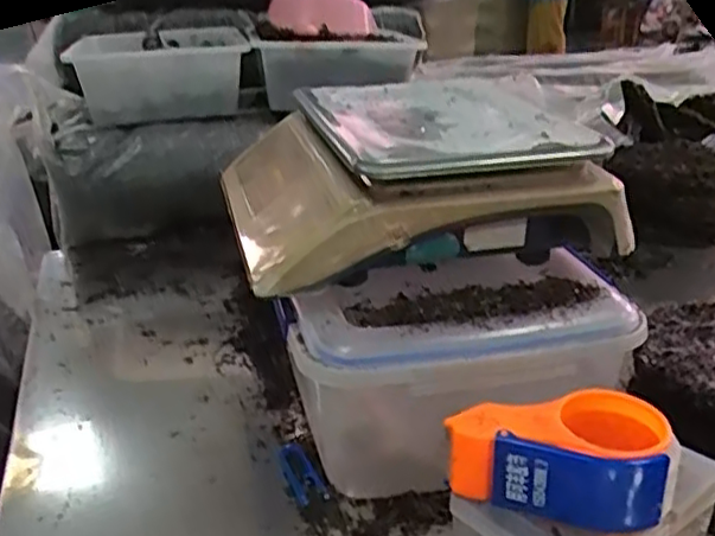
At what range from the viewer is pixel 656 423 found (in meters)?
0.539

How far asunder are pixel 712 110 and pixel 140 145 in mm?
1147

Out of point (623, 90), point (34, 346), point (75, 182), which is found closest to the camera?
point (34, 346)

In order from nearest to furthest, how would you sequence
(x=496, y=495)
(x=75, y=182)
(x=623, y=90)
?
(x=496, y=495)
(x=75, y=182)
(x=623, y=90)

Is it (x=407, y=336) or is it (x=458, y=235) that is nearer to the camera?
(x=407, y=336)

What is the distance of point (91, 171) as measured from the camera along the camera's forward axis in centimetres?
109.6

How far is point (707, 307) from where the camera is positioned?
792 millimetres

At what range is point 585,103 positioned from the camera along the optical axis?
1.574 metres

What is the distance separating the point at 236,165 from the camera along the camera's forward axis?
34.94 inches

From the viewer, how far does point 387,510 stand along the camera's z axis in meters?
0.636

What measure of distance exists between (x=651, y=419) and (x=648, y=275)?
58.7cm

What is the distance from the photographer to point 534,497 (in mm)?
518

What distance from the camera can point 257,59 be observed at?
1353 mm

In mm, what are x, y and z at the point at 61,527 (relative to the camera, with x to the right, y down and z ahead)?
(-253, 221, 638)

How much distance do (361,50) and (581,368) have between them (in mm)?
768

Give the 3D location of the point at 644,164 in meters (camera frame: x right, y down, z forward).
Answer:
(0.459, -0.166, 1.196)

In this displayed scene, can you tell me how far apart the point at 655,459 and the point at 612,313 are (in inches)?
6.80

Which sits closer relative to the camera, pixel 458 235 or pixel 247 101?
pixel 458 235

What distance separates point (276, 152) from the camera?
82.9 cm

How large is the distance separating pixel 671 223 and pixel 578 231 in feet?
1.777

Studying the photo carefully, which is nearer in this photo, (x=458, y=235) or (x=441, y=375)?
(x=441, y=375)

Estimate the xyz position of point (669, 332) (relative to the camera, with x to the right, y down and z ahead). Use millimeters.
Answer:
(308, 64, 739)

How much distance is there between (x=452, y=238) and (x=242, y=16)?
126.4 cm
